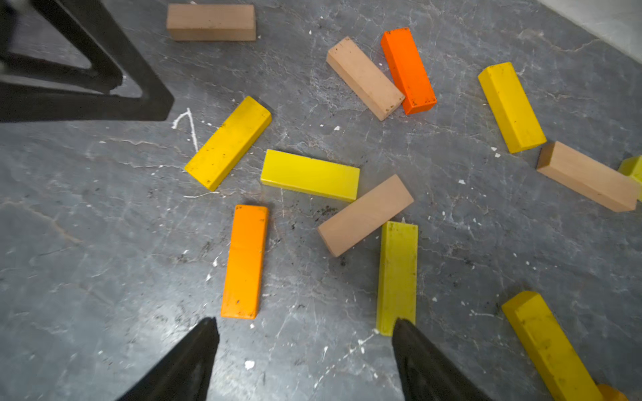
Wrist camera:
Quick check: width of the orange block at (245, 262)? 0.030 metres wide.
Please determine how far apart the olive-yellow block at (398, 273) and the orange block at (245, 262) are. Approximately 0.132 metres.
